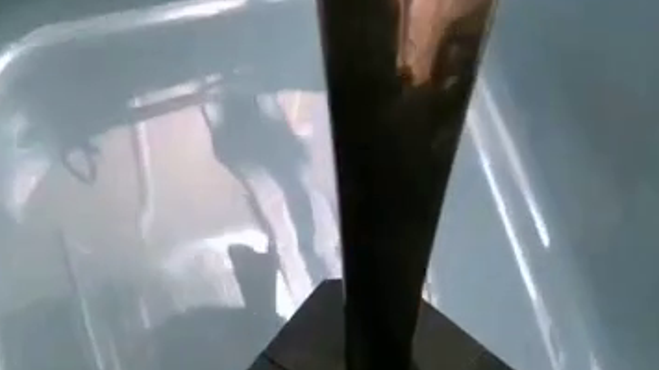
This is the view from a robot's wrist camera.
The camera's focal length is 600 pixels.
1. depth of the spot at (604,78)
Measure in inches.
The camera is 5.9 in from the spot at (604,78).
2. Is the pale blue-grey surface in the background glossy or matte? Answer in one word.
Glossy
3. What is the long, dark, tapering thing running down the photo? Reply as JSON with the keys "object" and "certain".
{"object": "a smooth strip with a reflective finish, possibly a utensil handle", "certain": false}
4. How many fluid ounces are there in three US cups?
Three US cups hold 24 US fluid ounces.
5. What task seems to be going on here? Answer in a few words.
Unclear, perhaps handling a utensil
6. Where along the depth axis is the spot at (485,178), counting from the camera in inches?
7.0 in from the camera.
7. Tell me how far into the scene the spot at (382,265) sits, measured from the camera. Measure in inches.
Approximately 2.4 in.
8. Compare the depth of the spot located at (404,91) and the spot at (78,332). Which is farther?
My answer is the spot at (78,332).
